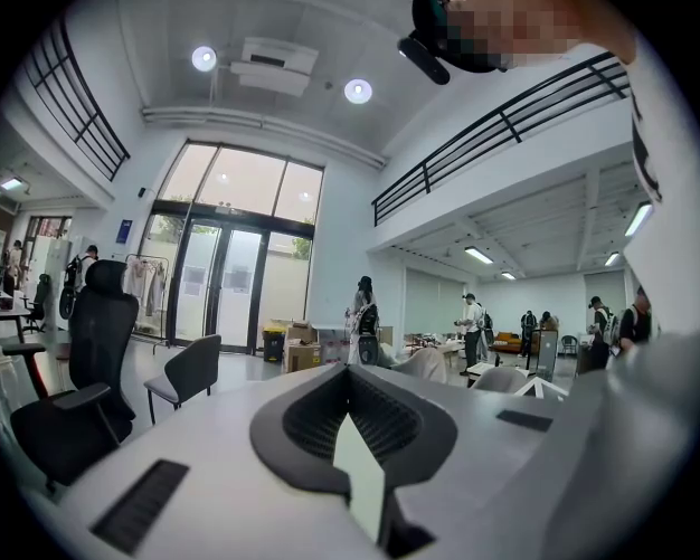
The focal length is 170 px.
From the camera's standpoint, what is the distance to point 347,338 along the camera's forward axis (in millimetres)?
2925

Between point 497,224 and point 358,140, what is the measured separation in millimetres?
3815

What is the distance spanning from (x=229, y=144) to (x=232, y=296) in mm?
3662

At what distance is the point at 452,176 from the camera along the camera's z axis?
2309 mm

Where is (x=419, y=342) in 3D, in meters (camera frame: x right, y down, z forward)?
(1.926, 1.717, 4.313)

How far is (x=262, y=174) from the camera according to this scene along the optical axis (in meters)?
3.288

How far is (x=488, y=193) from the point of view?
1.597 m

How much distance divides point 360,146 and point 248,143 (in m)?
2.772

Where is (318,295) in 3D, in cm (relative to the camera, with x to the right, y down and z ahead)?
(-63.0, 31.0, 329.6)

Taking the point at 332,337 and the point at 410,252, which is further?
the point at 410,252

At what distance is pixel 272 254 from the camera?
127.71 inches

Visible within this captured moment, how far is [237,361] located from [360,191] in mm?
4567

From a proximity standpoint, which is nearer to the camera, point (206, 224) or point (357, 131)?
point (206, 224)

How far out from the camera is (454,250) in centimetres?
397.6

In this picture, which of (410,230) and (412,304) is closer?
(410,230)

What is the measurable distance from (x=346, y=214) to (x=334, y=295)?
6.249 ft

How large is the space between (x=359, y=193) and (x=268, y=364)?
4.251 metres

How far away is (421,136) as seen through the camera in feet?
9.567

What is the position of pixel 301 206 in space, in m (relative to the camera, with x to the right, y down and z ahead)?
(-1.108, -1.701, 3.632)

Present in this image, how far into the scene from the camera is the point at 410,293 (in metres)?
4.486

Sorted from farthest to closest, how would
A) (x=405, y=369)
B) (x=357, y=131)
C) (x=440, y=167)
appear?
1. (x=357, y=131)
2. (x=440, y=167)
3. (x=405, y=369)

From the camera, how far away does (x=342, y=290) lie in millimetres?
3534

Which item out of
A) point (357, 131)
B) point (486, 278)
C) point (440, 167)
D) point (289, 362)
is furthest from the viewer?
point (486, 278)
